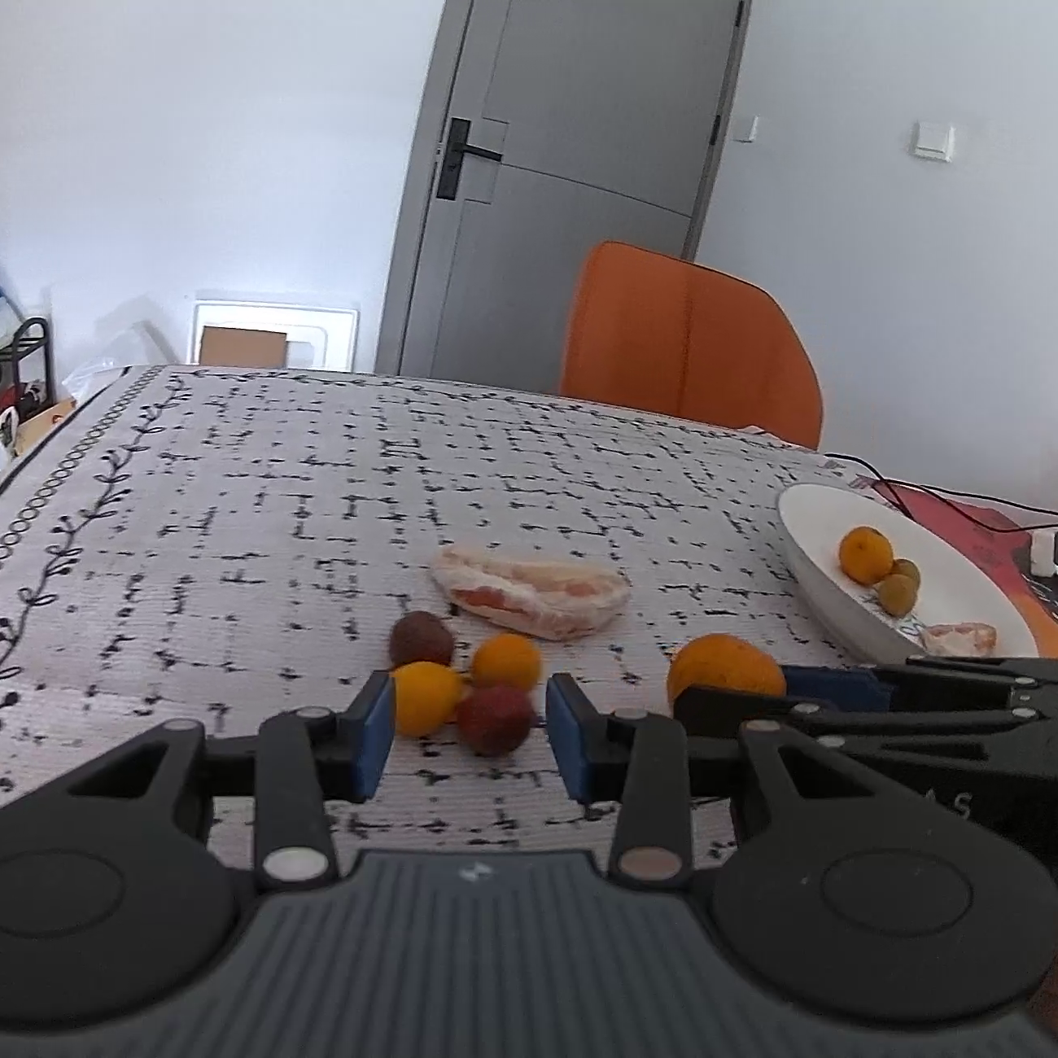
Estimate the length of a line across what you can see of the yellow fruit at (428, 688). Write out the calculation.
Actual span ≈ 2.2 cm
Opposite edges: (427, 662), (432, 733)
Apparent span = √((432 − 427)² + (733 − 662)²) = 71 px
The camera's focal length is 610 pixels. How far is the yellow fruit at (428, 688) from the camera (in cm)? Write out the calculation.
Distance from the camera = focal length × actual span / apparent span = 610 × 2.2 / 71 = 18.9 cm
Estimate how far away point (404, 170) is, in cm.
135.5
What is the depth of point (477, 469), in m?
0.354
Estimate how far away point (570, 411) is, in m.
0.495
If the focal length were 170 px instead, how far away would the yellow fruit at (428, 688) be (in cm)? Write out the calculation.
Distance from the camera = focal length × actual span / apparent span = 170 × 2.2 / 71 = 5.3 cm
